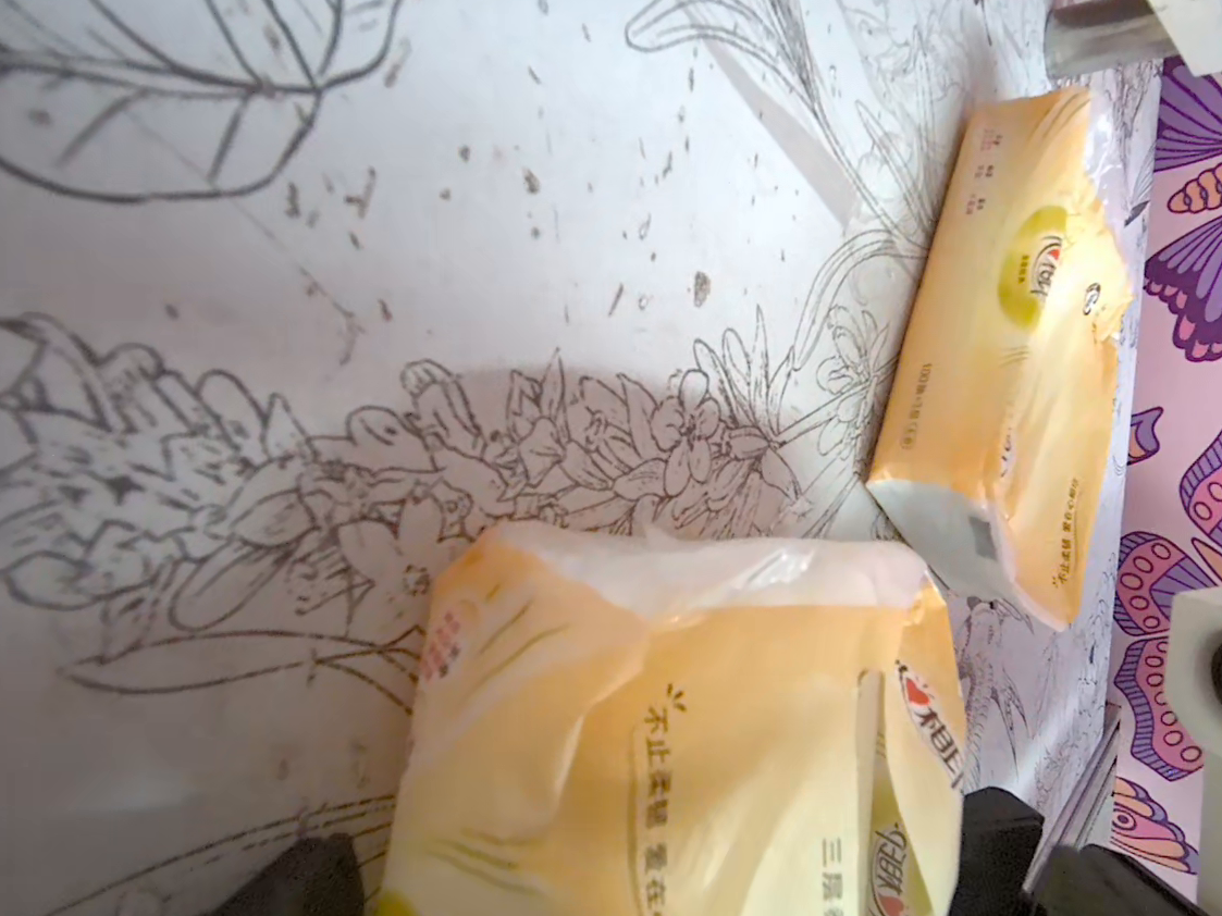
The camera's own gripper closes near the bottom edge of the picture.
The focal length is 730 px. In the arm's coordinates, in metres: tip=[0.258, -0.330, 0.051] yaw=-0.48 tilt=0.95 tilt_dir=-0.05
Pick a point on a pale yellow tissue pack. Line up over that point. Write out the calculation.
Pale yellow tissue pack: pixel (988, 463)
Going straight down, the gripper lands at: (521, 787)
Error right in the image ~ 0.118 m
Error up in the image ~ 0.041 m
Image right, in the arm's axes = (cos(yaw), sin(yaw)) = (cos(-0.48), sin(-0.48)) = (0.887, -0.462)
Image up, in the arm's axes = (-sin(yaw), cos(yaw)) = (0.462, 0.887)
Move = error right * image right + error up * image up = 0.118 * (0.887, -0.462) + 0.041 * (0.462, 0.887) = (0.124, -0.018) m
Goal = tip + move = (0.258, -0.330) + (0.124, -0.018) = (0.382, -0.348) m
Distance to move = sqrt(0.124**2 + (-0.018)**2) = 0.125 m
Already lined up (within 0.02 m)? 0.125 >= 0.02, so no
